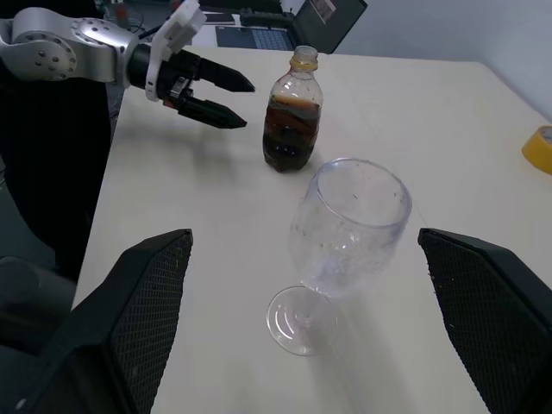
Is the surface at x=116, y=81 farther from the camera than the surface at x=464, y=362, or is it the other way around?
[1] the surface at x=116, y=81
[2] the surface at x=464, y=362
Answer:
[1] the surface at x=116, y=81
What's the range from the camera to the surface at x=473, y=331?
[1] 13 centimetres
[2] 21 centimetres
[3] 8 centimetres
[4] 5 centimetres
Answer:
[3] 8 centimetres
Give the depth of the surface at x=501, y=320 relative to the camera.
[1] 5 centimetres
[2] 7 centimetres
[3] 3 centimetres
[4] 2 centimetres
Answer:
[2] 7 centimetres
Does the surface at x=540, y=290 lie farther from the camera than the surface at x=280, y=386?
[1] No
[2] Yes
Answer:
[1] No
